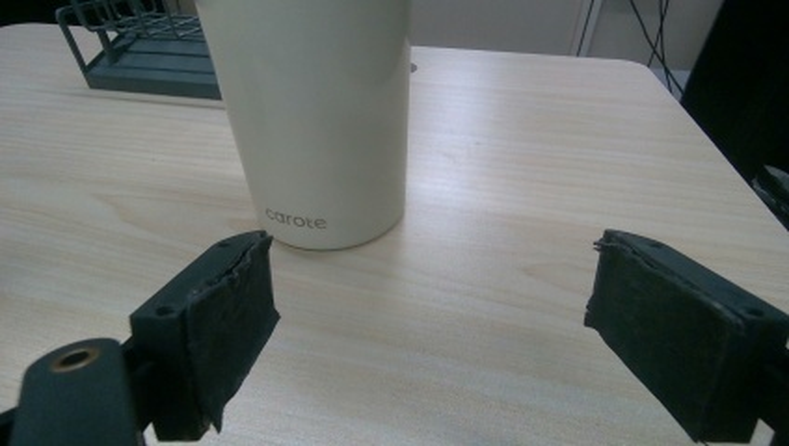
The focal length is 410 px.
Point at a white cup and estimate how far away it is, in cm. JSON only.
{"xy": [311, 56], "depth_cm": 13.5}
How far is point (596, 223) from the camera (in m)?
0.20
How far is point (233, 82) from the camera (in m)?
0.15
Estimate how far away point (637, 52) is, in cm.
138.3
